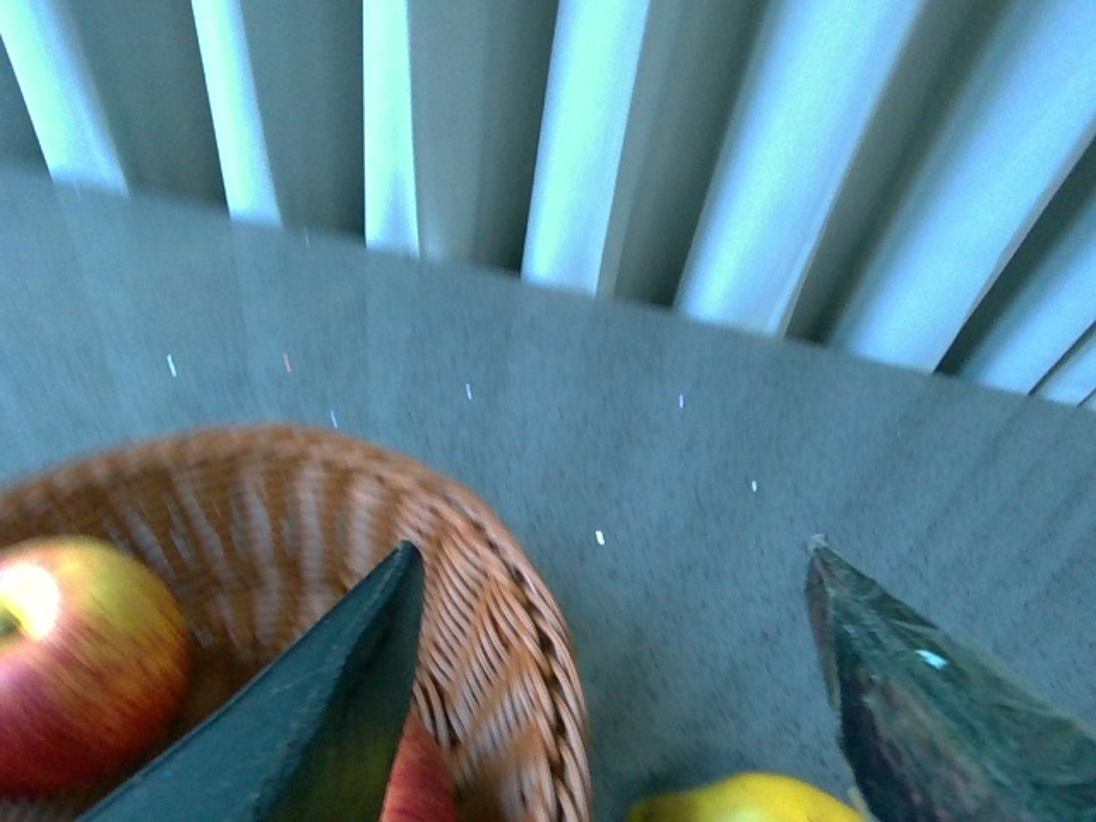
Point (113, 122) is 1.9 in above the table.
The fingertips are 7.8 in off the table.
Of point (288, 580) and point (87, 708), point (288, 580) is lower.
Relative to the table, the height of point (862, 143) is 6.6 in.
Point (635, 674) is 0.0 in above the table.
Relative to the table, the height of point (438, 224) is 1.4 in.
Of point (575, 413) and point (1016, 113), point (1016, 113) is higher.
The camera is 10.9 in above the table.
